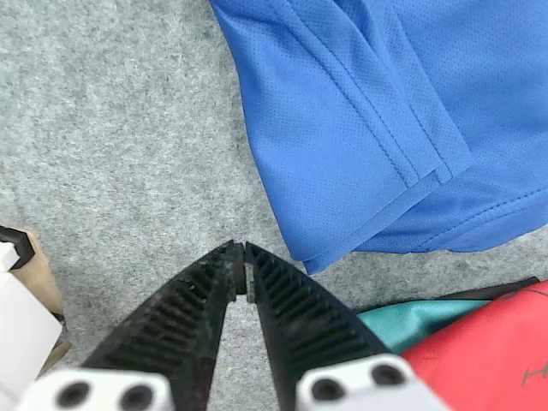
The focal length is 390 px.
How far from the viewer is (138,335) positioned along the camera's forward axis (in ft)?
0.292

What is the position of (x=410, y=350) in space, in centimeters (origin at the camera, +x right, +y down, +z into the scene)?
(7.2, 7.7, 19.9)

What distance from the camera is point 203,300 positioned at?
10.3 cm

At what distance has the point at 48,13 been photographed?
0.514 ft

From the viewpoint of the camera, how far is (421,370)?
187mm

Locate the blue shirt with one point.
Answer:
(360, 128)

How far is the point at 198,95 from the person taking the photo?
0.175 m

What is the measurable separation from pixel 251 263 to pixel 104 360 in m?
0.053

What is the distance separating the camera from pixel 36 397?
0.227 ft

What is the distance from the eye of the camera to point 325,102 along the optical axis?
6.24 inches

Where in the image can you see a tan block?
[38, 282]

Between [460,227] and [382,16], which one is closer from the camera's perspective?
[382,16]

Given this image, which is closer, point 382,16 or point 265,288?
point 265,288

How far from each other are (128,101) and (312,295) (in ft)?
0.406

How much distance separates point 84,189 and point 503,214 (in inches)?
8.02

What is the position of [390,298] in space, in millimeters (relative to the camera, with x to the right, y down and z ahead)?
(73, 59, 235)

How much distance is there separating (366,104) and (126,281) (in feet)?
0.504

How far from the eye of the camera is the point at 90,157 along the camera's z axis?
0.183 metres

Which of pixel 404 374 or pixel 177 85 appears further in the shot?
pixel 177 85
